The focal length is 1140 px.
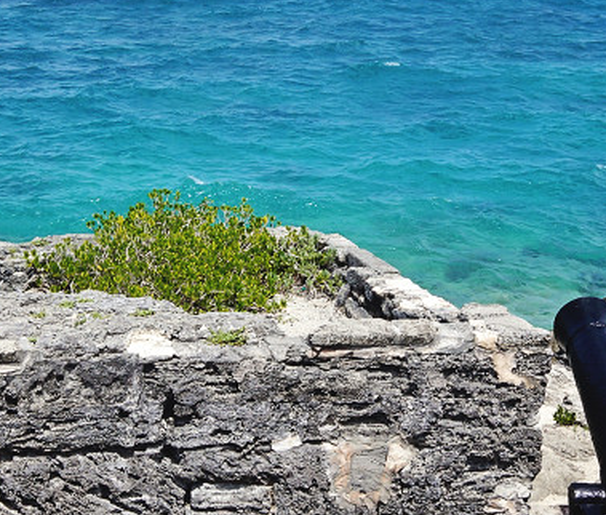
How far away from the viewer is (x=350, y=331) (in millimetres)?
6001

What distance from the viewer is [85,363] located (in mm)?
5684

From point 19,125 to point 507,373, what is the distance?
819 inches

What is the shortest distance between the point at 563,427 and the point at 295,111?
20.1 metres

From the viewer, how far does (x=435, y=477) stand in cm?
634

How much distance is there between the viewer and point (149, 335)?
19.3 feet

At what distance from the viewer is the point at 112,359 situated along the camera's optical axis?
570cm

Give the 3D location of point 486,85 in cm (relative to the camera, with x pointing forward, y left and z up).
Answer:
(3098, -489, 462)

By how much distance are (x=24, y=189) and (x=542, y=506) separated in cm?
1596

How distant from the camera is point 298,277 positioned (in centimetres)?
739

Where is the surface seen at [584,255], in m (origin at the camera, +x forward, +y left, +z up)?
(19.24, -4.50, 0.08)

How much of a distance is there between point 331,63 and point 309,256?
85.0 feet

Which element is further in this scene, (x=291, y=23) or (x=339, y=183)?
(x=291, y=23)

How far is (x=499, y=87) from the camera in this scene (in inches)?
1215

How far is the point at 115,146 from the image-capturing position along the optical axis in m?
24.1

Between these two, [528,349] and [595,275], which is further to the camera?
[595,275]

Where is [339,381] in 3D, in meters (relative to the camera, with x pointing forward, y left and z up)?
(6.03, -0.18, -0.63)

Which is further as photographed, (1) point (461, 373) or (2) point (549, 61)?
(2) point (549, 61)

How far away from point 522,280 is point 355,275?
11.1 metres

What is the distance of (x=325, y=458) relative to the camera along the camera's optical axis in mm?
6155

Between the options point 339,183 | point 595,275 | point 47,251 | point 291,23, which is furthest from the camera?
point 291,23

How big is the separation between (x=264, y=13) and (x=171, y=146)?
1766 cm

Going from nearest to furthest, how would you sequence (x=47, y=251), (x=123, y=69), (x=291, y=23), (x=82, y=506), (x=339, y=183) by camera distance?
1. (x=82, y=506)
2. (x=47, y=251)
3. (x=339, y=183)
4. (x=123, y=69)
5. (x=291, y=23)
